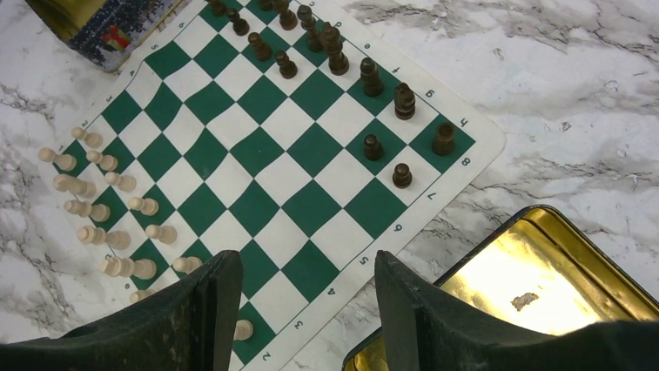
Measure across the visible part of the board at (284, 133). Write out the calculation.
Physical span: about 33.0 cm
Edges: (120, 295), (380, 40)
Span in the image = sqrt((380 - 120)^2 + (295 - 40)^2) = 364 px
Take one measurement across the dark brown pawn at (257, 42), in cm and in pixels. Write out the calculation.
Physical span: about 2.6 cm
Edges: (252, 32), (266, 59)
Span in the image = sqrt((266 - 252)^2 + (59 - 32)^2) = 30 px
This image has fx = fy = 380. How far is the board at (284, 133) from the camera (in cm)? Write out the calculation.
Distance = focal length * physical span / span in the image = 380 * 33.0 / 364 = 34.5 cm
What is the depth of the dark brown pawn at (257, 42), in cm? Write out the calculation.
Distance = focal length * physical span / span in the image = 380 * 2.6 / 30 = 32.9 cm
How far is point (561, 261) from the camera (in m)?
0.26
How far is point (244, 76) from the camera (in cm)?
36.1
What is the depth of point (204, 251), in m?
0.33
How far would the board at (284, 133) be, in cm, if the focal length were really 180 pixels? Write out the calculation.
Distance = focal length * physical span / span in the image = 180 * 33.0 / 364 = 16.3 cm
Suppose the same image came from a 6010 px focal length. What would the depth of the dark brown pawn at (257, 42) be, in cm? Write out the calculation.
Distance = focal length * physical span / span in the image = 6010 * 2.6 / 30 = 520.9 cm
